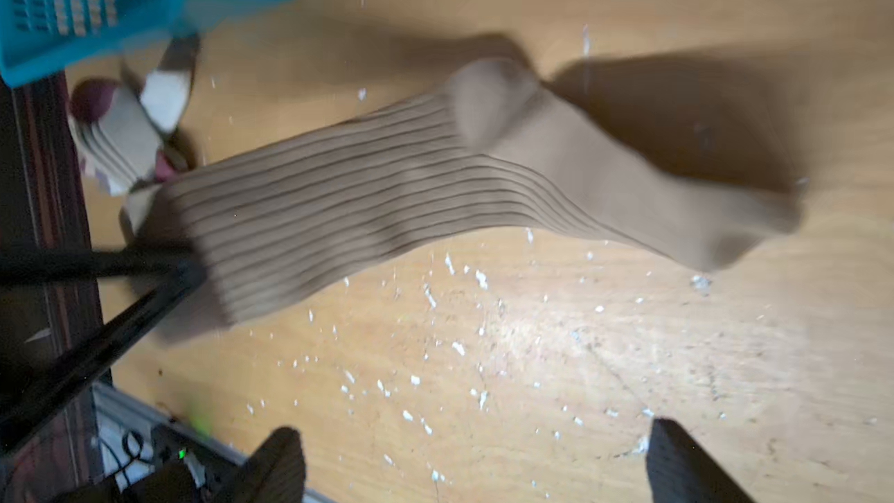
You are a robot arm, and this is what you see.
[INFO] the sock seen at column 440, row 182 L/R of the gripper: Left
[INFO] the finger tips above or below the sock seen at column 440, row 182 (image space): Below
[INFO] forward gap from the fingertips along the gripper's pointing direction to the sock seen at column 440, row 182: 149 millimeters
